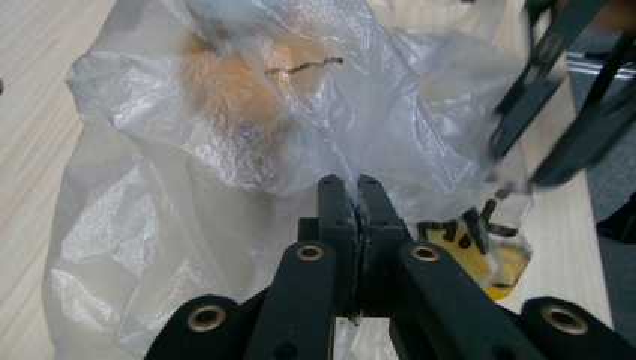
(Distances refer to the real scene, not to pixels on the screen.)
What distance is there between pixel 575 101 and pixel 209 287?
130.8 cm

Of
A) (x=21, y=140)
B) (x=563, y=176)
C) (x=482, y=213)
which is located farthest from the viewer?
(x=21, y=140)

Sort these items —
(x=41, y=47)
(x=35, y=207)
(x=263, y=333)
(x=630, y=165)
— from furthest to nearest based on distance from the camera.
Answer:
1. (x=630, y=165)
2. (x=41, y=47)
3. (x=35, y=207)
4. (x=263, y=333)

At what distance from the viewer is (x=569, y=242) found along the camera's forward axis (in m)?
0.210

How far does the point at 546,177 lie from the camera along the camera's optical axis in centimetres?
12.8

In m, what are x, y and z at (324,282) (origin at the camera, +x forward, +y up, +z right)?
(0.061, -0.019, 0.002)

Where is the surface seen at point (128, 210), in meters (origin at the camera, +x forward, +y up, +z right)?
(0.181, -0.018, -0.105)

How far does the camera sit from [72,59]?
31.1 centimetres

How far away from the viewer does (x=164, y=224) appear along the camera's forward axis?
18.0 centimetres

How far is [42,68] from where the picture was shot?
12.07 inches

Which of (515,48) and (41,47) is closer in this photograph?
(515,48)

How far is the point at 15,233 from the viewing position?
0.228m

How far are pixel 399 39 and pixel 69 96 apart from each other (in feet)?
0.985

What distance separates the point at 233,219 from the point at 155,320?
0.067 meters

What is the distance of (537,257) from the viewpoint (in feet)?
0.675

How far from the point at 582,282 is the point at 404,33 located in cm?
23.8

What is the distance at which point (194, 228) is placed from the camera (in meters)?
0.181

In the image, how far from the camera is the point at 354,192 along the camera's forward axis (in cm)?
10.0

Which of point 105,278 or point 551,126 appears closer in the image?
point 105,278

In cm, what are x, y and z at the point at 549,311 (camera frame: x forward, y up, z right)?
(5.4, -2.2, 3.9)

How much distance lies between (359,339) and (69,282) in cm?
16.2

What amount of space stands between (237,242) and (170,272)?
0.133ft

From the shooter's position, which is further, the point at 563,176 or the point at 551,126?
the point at 551,126
